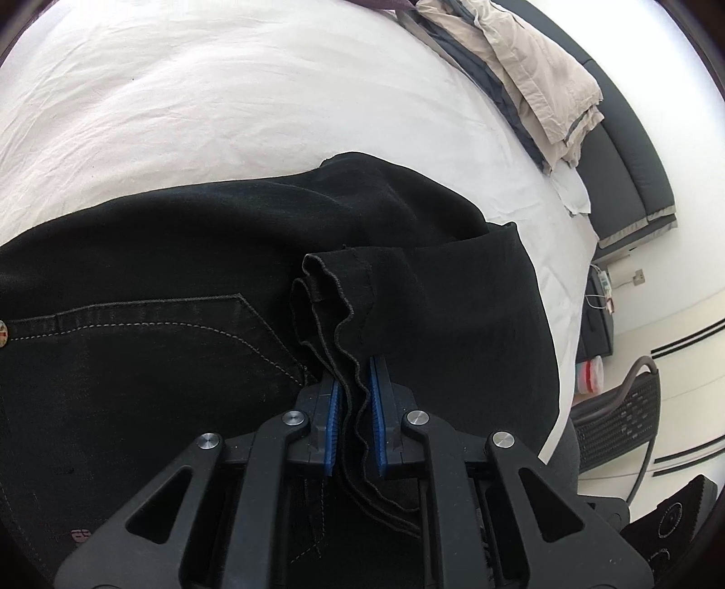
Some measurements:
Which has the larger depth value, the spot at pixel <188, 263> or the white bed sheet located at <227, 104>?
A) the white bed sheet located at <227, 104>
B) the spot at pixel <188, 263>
A
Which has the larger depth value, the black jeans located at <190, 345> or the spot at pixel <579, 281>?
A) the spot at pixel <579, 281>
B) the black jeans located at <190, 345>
A
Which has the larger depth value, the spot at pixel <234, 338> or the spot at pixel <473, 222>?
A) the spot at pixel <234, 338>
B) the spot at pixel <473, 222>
B
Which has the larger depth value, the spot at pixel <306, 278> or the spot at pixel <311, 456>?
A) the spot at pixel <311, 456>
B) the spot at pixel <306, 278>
B
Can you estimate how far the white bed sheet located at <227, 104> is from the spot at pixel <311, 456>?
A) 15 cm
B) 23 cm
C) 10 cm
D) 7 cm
B
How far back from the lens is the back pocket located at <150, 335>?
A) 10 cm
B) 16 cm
A
